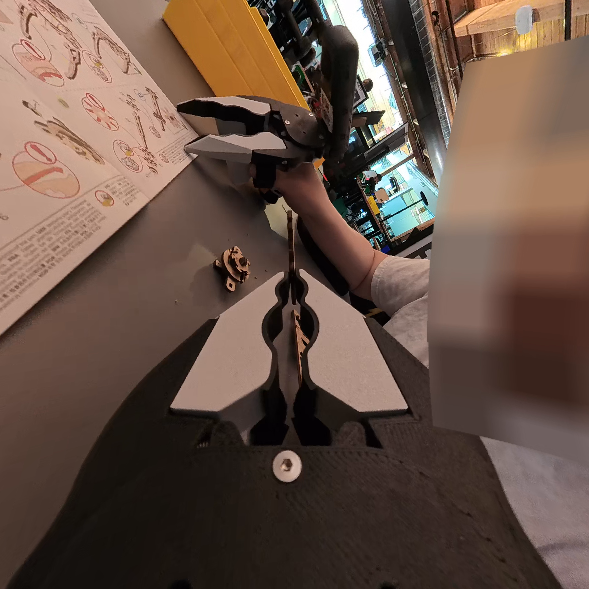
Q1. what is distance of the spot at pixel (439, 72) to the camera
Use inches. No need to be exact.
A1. roughly 179 inches

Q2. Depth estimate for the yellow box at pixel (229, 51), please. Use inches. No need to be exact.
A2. roughly 14 inches

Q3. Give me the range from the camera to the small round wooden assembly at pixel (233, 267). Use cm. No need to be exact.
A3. roughly 21 centimetres

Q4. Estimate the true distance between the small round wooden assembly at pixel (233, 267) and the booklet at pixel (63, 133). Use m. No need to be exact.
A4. roughly 0.12 metres

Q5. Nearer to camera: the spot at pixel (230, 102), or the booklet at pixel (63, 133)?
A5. the booklet at pixel (63, 133)

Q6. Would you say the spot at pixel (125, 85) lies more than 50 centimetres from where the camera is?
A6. no

